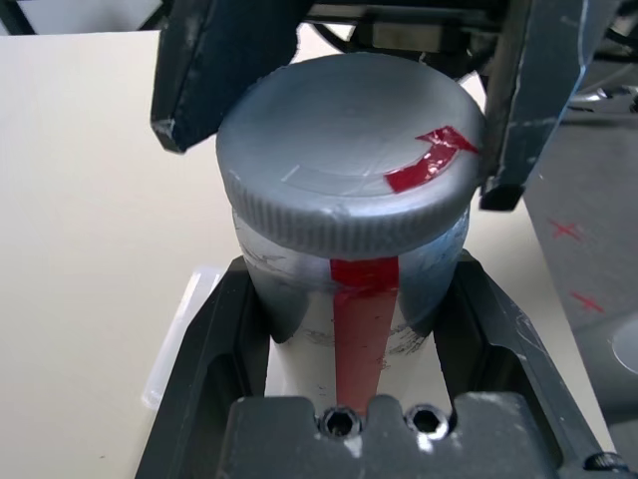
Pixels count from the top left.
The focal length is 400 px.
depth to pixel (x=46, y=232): 35.4 centimetres
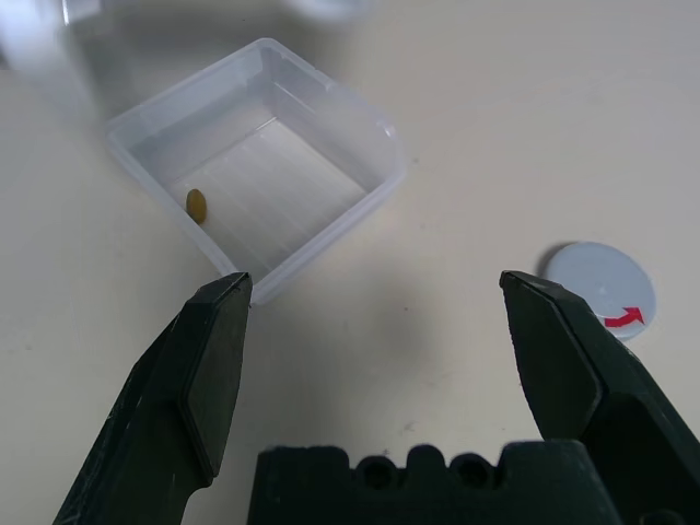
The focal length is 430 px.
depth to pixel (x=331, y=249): 22.7 centimetres
